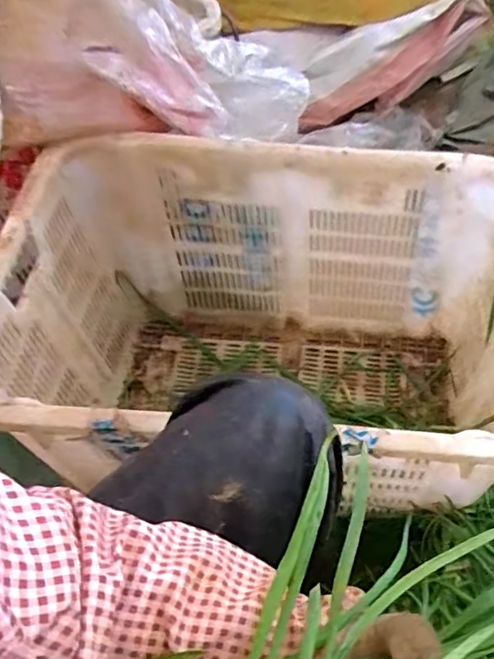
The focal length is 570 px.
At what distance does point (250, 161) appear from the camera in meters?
0.840

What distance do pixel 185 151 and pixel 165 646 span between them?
0.673m

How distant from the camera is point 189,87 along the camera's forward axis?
0.876m

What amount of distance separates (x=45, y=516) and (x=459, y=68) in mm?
1553

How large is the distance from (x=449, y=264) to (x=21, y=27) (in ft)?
2.159

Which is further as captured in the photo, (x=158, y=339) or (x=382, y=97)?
(x=382, y=97)

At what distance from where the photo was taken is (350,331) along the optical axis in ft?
3.404

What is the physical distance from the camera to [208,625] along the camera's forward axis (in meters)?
0.320

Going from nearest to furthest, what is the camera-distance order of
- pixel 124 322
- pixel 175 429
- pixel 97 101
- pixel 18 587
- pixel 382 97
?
pixel 18 587
pixel 175 429
pixel 97 101
pixel 124 322
pixel 382 97

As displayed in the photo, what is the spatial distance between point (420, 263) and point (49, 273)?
0.546 meters

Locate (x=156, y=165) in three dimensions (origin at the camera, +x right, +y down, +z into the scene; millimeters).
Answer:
(-115, -215, 858)

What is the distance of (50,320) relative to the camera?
2.664ft

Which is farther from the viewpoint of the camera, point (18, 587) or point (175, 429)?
point (175, 429)

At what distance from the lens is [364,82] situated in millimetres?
1259

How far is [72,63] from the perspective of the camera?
793mm

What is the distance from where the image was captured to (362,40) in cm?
126.5

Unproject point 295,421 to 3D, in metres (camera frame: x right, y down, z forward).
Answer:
(0.039, 0.074, 0.437)

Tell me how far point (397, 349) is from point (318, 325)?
0.495ft

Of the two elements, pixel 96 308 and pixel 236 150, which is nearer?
pixel 236 150

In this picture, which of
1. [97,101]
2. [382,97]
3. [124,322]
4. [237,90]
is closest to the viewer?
[97,101]

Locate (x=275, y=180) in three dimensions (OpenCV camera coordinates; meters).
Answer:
(0.047, -0.202, 0.853)

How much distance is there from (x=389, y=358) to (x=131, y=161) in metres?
0.506

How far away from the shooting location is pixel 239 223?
36.38 inches
